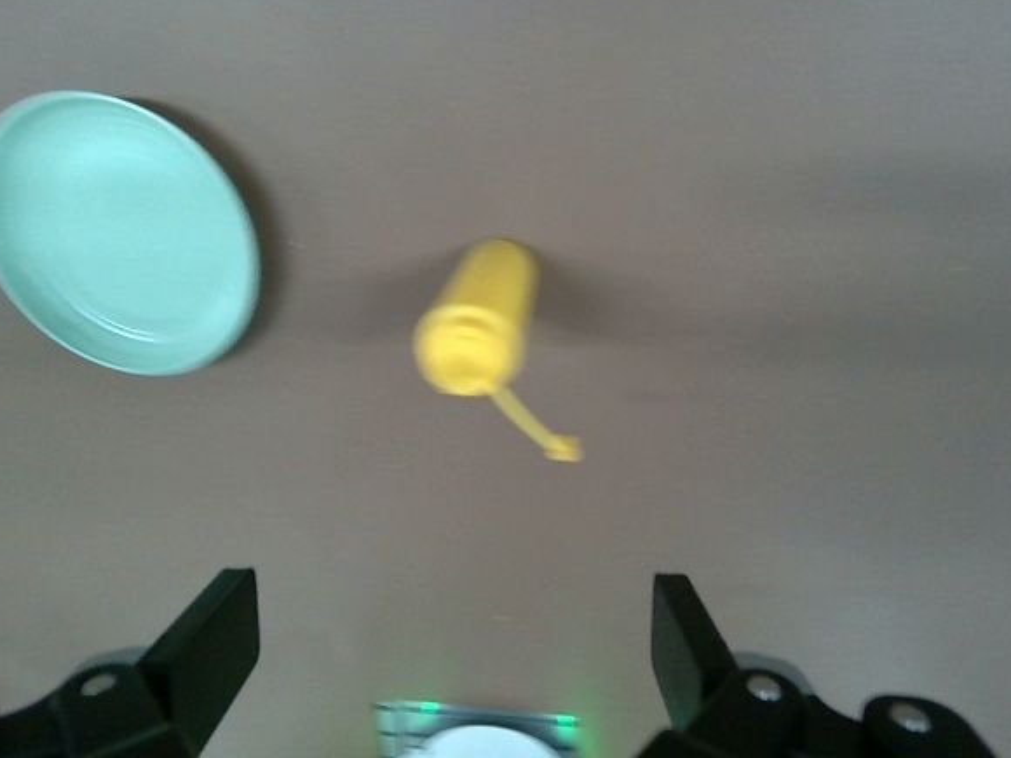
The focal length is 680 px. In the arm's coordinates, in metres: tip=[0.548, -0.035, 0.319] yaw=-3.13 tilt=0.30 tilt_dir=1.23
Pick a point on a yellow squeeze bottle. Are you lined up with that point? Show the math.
Yellow squeeze bottle: pixel (469, 340)
Where the gripper would land: (535, 250)
Error right in the image ≈ -0.023 m
Error up in the image ≈ -0.007 m
Image right, in the arm's axes = (cos(yaw), sin(yaw)) = (cos(-3.13), sin(-3.13)) = (-1.000, -0.012)
Image up, in the arm's axes = (-sin(yaw), cos(yaw)) = (0.012, -1.000)
Move = error right × image right + error up × image up = -0.023 × (-1.000, -0.012) + (-0.007) × (0.012, -1.000) = (0.023, 0.007) m
New position = tip + move = (0.548, -0.035) + (0.023, 0.007) = (0.571, -0.028) m
Length of the move = √(0.023² + 0.007²) = 0.024 m
Lined up (within 0.02 m)? 0.024 ≥ 0.02, so no
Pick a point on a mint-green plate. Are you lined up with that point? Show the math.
Mint-green plate: pixel (115, 234)
Where the gripper would land: (535, 250)
Error right in the image ≈ -0.299 m
Error up in the image ≈ 0.006 m
Image right, in the arm's axes = (cos(yaw), sin(yaw)) = (cos(-3.13), sin(-3.13)) = (-1.000, -0.012)
Image up, in the arm's axes = (-sin(yaw), cos(yaw)) = (0.012, -1.000)
Move = error right × image right + error up × image up = -0.299 × (-1.000, -0.012) + 0.006 × (0.012, -1.000) = (0.299, -0.002) m
New position = tip + move = (0.548, -0.035) + (0.299, -0.002) = (0.847, -0.037) m
Length of the move = √(0.299² + (-0.002)²) = 0.299 m
Lined up (within 0.02 m)? 0.299 ≥ 0.02, so no
